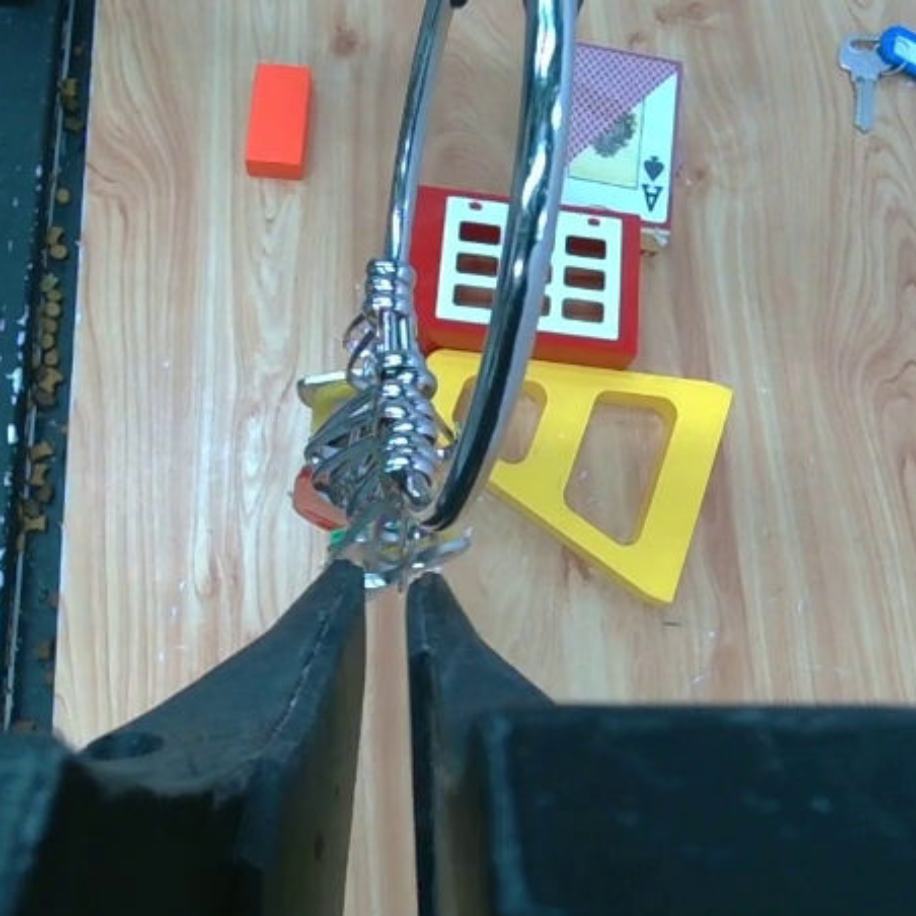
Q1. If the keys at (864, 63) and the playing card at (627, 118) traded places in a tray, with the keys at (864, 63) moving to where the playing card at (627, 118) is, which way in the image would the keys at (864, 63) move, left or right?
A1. left

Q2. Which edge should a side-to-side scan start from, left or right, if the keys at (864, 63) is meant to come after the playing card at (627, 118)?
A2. left

